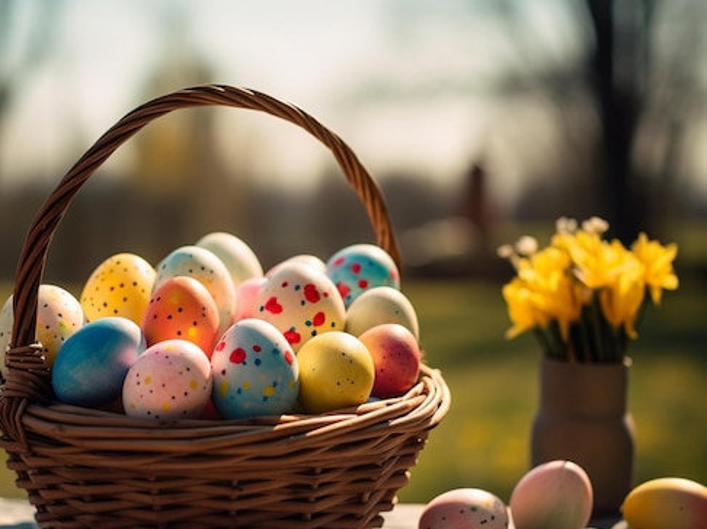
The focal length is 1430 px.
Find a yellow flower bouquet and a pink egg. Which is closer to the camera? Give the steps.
Yellow flower bouquet: pixel (585, 289), depth ≈ 103.2 cm
Pink egg: pixel (463, 525), depth ≈ 89.5 cm
Depths: 89.5 < 103.2
Closer: pink egg
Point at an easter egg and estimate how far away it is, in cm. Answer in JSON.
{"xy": [253, 371], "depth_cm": 84.7}
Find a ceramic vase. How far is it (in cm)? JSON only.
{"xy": [588, 426], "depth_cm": 103.4}
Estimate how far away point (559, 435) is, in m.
1.039
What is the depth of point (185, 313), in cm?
90.1
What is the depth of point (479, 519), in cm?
89.6
